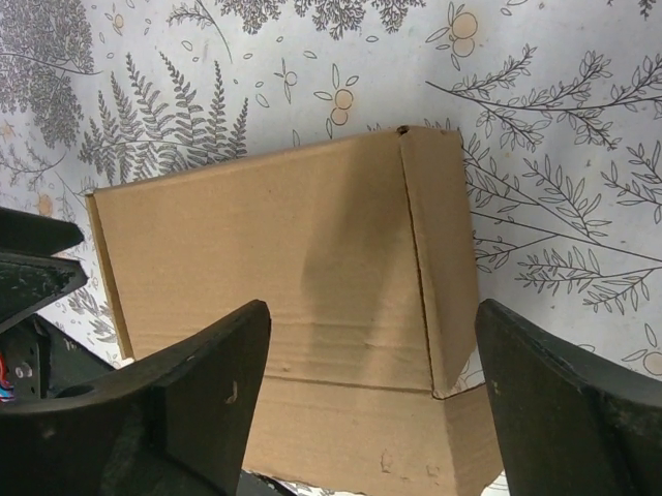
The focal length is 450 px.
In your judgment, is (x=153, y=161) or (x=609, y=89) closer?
(x=609, y=89)

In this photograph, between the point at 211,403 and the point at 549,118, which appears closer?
the point at 211,403

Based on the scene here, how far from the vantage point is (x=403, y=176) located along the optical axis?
0.143 m

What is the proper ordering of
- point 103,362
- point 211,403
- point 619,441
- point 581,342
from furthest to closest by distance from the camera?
1. point 103,362
2. point 581,342
3. point 211,403
4. point 619,441

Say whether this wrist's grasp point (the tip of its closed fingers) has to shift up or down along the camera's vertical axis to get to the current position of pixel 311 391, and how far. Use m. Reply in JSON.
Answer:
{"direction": "down", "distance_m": 0.038}

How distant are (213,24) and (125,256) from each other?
0.128 m

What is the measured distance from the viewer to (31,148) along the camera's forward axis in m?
0.356

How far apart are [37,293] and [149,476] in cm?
19.9

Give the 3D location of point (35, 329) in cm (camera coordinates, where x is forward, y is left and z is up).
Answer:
(39.7, 24.6, -6.8)

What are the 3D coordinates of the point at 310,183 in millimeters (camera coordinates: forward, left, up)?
(163, 7, 23)

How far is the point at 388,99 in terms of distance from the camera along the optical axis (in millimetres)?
195

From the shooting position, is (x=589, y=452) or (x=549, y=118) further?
(x=549, y=118)

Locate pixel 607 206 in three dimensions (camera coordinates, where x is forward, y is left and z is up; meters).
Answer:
(0.156, -0.103, 0.016)

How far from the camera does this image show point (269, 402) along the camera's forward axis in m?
0.197

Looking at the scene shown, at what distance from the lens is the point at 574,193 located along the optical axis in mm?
161

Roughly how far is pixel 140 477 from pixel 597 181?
0.165 metres

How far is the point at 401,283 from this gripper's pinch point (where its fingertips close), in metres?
0.013

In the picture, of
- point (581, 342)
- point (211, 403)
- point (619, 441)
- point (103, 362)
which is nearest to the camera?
point (619, 441)

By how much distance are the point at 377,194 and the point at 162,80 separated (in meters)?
0.180

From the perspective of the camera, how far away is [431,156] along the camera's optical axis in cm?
15.1

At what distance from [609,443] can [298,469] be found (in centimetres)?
16.0

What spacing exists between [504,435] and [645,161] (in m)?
0.108

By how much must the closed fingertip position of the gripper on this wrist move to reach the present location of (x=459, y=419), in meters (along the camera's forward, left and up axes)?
(0.006, -0.032, -0.041)

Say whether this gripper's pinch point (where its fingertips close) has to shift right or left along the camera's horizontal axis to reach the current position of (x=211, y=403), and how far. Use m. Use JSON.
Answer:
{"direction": "left", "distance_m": 0.040}

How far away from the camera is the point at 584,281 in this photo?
16.5 cm

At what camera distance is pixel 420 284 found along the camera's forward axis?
14.8 cm

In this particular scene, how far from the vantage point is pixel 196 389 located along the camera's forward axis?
0.302 ft
